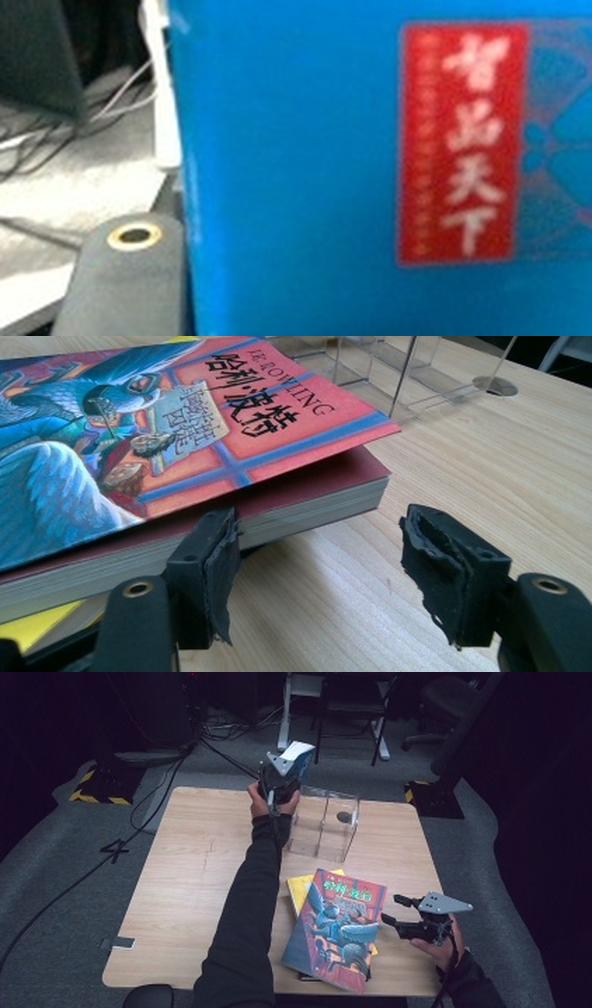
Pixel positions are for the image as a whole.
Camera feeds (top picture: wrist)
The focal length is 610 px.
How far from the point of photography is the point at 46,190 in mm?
1544

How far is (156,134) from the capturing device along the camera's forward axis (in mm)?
1727

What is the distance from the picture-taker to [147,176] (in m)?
1.580

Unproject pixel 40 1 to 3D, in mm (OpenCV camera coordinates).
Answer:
(-574, -376, 1390)

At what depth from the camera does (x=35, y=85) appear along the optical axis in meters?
1.574

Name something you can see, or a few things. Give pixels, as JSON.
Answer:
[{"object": "blue book", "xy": [483, 139]}]

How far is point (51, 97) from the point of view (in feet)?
5.140

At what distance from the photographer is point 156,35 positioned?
1.748m

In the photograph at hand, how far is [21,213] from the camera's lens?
1.478m

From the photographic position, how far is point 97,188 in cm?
155.1
